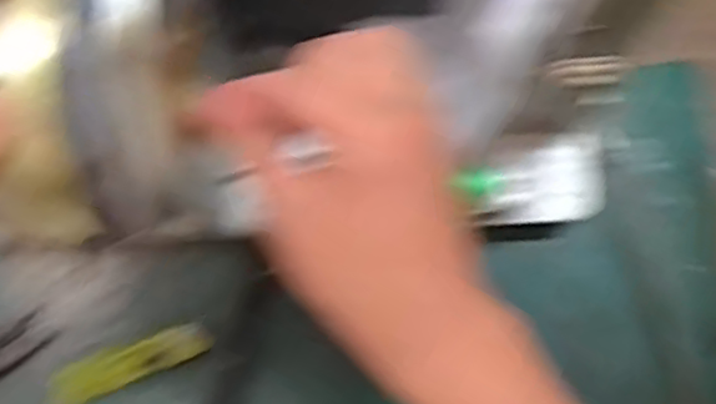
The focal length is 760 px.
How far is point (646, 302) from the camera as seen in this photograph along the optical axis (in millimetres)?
430

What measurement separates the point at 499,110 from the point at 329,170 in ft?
0.371

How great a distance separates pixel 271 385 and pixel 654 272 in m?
0.225

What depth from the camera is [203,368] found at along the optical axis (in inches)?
16.42

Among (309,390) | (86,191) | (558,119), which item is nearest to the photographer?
(86,191)

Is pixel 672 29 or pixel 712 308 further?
pixel 672 29

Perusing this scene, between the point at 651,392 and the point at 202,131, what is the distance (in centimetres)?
27.7

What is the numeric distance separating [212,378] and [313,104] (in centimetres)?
19.3

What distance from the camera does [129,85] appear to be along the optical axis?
0.244 meters

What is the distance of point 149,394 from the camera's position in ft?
1.364

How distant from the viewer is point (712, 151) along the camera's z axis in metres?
0.432

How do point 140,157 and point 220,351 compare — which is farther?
point 220,351

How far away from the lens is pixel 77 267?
42.7cm

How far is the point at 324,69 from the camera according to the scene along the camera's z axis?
296 millimetres

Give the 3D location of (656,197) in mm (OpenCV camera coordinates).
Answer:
(171, -3, 436)

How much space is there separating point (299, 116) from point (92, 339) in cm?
21.3

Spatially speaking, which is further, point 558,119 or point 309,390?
point 309,390

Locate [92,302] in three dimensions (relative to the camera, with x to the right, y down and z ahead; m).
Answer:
(-0.147, 0.056, 0.424)

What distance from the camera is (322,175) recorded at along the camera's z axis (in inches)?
11.20

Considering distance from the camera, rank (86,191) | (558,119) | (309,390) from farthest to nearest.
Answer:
(309,390) → (558,119) → (86,191)

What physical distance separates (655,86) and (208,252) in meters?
0.273

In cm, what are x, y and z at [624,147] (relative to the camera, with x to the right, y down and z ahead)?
(15.4, -3.1, 44.0)

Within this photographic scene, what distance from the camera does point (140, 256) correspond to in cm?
42.7
